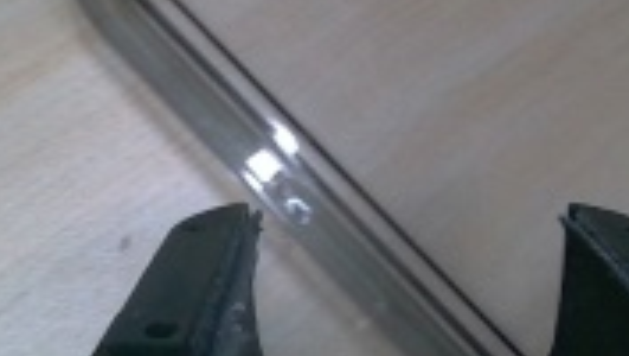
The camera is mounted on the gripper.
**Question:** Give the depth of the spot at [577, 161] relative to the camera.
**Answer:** Somewhere near 13.9 cm.

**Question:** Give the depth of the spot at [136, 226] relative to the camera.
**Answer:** Somewhere near 11.5 cm.

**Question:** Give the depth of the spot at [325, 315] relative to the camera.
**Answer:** Somewhere near 11.6 cm.

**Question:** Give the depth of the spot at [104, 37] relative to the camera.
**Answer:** Somewhere near 12.7 cm.

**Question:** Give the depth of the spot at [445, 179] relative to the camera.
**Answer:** Somewhere near 13.1 cm.

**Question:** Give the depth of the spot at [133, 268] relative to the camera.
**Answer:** Somewhere near 11.2 cm.

